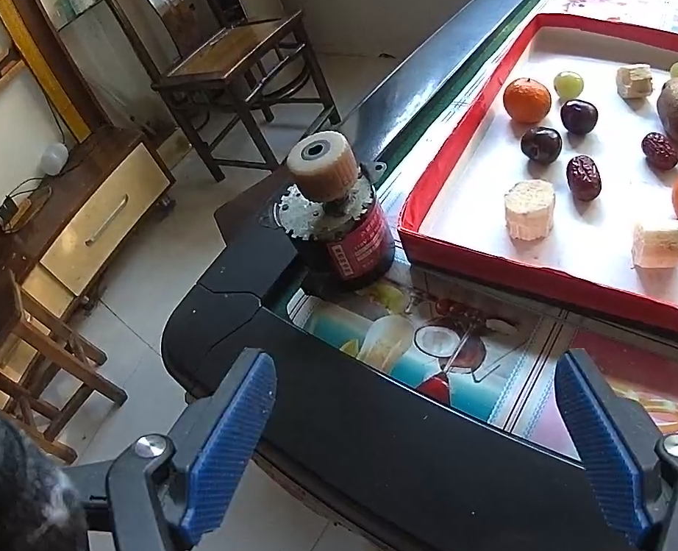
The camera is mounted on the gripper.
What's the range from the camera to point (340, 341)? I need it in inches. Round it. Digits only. 10
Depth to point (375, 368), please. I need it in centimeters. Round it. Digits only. 24
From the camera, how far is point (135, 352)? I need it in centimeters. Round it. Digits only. 134
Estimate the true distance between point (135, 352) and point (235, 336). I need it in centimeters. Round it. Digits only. 124
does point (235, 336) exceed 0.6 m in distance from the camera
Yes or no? No.
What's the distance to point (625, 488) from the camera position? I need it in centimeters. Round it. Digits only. 6
